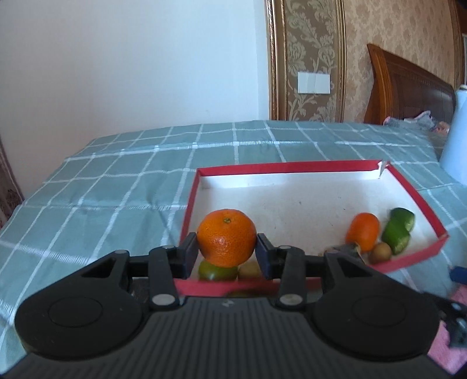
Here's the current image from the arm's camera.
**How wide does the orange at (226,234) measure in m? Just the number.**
0.037

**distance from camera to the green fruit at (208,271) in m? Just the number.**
0.161

